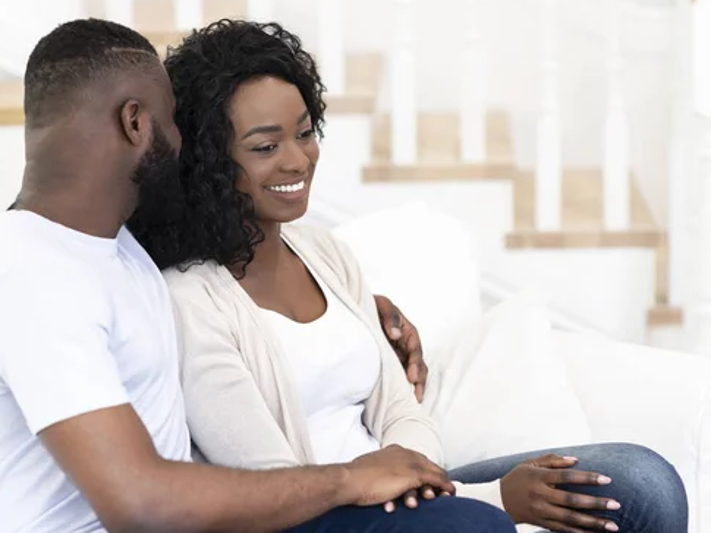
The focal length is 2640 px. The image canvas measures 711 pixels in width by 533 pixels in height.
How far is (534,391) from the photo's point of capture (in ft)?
13.3

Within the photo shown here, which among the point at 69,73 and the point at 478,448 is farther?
the point at 478,448

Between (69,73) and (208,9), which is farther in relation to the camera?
(208,9)

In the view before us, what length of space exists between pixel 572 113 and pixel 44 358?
15.5 ft

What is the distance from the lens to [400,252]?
14.5 ft

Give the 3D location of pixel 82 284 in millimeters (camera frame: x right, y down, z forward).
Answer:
(-279, 19, 2699)

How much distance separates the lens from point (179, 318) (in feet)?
10.7

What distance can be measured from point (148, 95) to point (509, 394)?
1.28 m

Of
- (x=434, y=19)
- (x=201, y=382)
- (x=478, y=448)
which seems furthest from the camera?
(x=434, y=19)

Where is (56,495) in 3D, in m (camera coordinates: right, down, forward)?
(-0.32, 0.24, 2.81)

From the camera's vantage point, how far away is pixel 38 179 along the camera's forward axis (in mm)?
2864

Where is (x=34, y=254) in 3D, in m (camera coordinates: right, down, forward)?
(-0.33, -0.01, 2.71)

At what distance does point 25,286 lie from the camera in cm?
265

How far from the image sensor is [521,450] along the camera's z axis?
13.0 ft

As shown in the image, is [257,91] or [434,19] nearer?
[257,91]

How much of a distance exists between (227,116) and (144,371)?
626 millimetres

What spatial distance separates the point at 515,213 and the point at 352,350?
2.61 metres

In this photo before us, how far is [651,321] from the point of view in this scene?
5879 mm

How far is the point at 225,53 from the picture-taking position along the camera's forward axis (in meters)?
3.44

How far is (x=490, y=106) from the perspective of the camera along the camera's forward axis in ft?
23.5

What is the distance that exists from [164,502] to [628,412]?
156 centimetres

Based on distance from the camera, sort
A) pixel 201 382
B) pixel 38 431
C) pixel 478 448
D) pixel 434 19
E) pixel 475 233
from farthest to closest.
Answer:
1. pixel 434 19
2. pixel 475 233
3. pixel 478 448
4. pixel 201 382
5. pixel 38 431

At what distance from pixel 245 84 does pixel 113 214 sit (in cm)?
58
